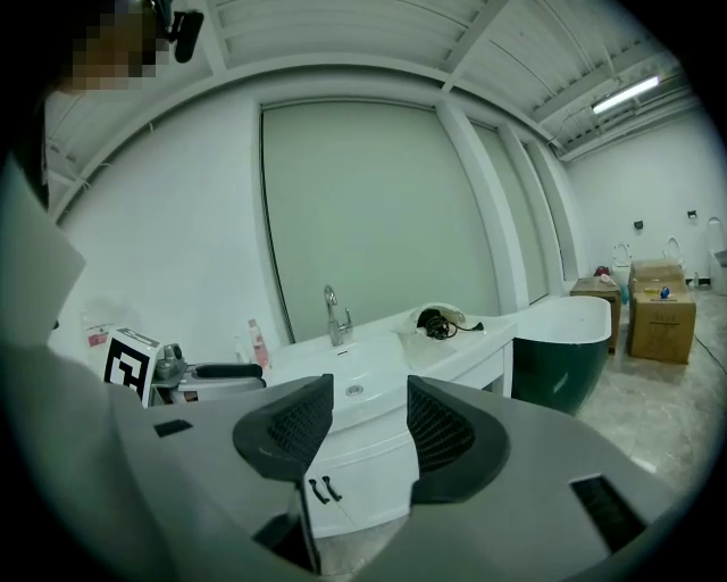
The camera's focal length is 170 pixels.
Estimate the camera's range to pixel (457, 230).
44.8 in

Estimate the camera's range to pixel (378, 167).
40.2 in

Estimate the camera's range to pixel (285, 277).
35.0 in

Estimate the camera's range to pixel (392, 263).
40.2 in

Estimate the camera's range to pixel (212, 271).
23.9 in

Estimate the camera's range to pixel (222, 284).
24.5 in

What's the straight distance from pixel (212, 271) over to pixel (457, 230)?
58.7 in

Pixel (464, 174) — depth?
46.8 in

